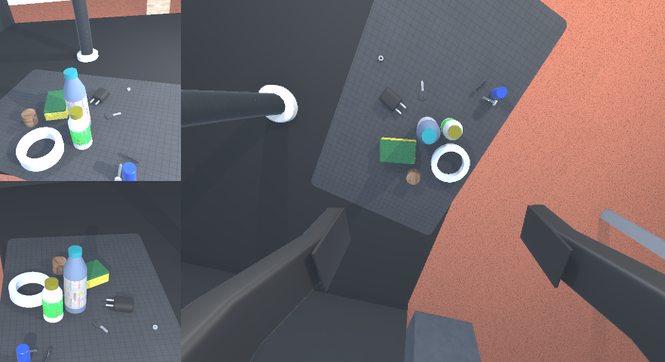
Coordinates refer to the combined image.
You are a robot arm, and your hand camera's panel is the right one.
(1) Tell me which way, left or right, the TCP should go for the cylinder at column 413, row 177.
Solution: That's left.
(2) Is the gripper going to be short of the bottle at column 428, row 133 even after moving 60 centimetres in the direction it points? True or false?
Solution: False.
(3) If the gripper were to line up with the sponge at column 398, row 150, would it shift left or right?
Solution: My answer: left.
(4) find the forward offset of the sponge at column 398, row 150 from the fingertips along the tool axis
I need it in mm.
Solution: Looks like 427 millimetres.
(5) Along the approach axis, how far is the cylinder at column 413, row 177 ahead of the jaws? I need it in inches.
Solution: Something like 16.6 inches.
